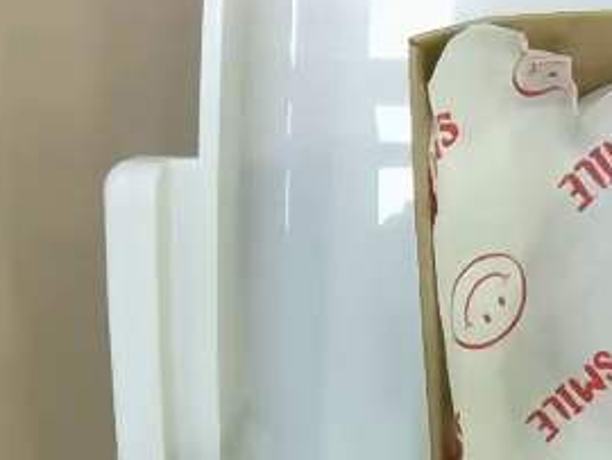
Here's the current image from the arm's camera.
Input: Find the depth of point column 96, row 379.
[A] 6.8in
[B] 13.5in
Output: A
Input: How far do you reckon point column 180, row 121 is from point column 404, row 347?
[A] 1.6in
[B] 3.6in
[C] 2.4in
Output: C
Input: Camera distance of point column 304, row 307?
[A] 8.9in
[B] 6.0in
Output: B
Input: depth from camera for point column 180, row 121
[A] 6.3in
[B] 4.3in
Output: A
